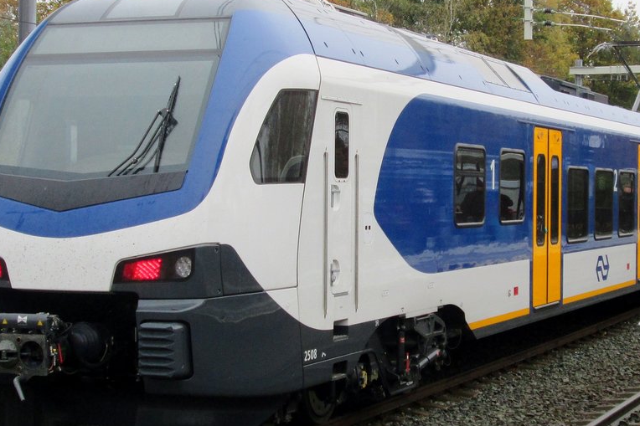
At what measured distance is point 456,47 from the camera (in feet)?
34.8

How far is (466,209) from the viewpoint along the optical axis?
9279 mm

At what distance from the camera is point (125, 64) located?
700 centimetres

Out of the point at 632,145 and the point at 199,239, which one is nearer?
the point at 199,239

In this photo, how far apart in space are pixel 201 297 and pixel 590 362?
676cm

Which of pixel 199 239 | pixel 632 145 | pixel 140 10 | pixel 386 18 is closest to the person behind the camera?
pixel 199 239

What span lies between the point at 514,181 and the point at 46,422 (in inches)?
204

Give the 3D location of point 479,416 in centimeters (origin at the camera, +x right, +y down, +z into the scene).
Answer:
(143, 182, 878)

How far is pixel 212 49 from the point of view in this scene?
6741mm

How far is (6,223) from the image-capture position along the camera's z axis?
6.74 m

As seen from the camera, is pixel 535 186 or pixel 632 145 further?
pixel 632 145

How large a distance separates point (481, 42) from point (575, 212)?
3824cm

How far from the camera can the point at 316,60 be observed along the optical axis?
7103mm

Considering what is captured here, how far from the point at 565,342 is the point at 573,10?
48013 mm

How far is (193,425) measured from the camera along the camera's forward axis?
21.2ft

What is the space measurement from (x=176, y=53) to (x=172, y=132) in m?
0.65

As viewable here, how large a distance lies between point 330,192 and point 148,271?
152 centimetres

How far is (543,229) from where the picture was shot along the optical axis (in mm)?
11083

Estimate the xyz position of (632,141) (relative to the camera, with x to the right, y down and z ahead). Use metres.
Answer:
(4.63, -1.07, 14.43)

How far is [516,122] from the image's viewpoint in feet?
34.2

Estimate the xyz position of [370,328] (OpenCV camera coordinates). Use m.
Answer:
(0.40, 0.90, 7.73)

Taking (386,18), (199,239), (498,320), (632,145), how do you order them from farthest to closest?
(386,18), (632,145), (498,320), (199,239)

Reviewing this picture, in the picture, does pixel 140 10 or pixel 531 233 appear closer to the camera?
pixel 140 10
